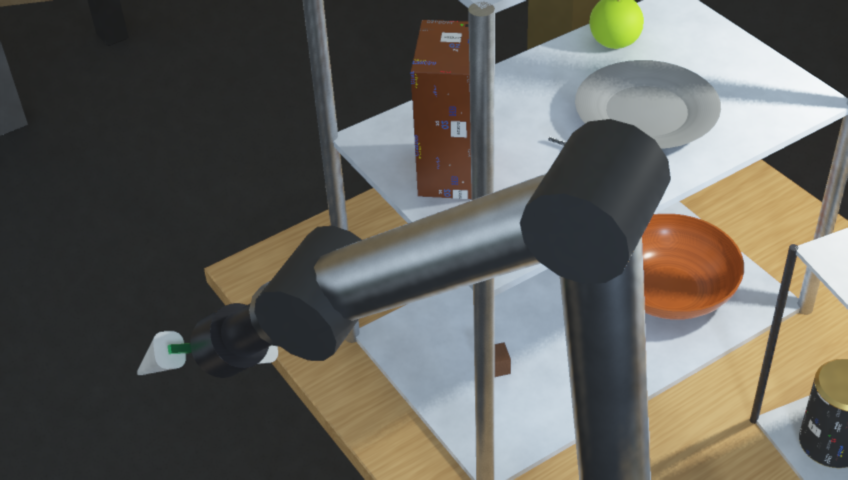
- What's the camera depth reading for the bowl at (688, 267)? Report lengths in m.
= 1.64
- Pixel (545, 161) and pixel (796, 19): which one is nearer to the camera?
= pixel (545, 161)
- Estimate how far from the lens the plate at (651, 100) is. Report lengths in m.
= 1.38
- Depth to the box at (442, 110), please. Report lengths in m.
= 1.20
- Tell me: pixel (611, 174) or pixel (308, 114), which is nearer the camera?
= pixel (611, 174)
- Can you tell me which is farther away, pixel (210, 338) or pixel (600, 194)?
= pixel (210, 338)
